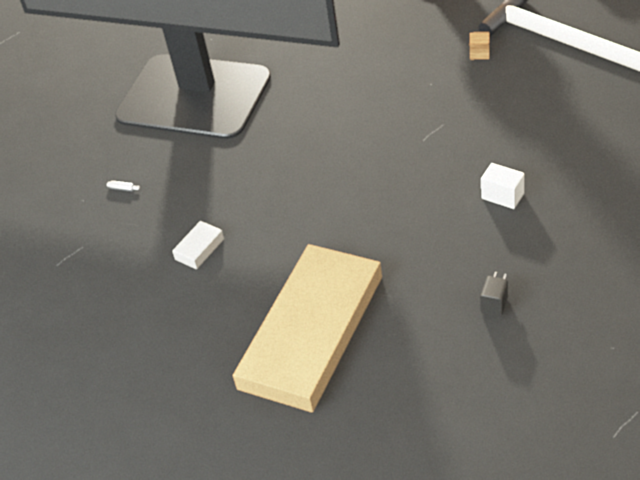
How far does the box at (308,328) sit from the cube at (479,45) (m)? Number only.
0.6
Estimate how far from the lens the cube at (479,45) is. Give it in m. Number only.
1.8
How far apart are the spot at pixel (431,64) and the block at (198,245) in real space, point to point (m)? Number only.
0.5
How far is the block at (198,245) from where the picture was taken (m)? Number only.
1.6
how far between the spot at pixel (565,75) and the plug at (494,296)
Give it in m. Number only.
0.5
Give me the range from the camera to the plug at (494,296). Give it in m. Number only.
1.5
